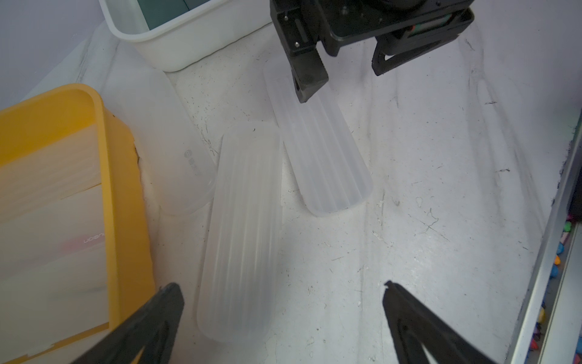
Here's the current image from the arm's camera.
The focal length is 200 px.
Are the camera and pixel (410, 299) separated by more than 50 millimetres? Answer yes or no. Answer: yes
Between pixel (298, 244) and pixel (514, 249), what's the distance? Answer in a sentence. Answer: My estimate is 209 millimetres.
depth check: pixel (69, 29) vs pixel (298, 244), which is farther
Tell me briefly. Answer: Probably pixel (69, 29).
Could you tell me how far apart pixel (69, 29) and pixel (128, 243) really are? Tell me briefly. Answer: Looks like 433 millimetres.
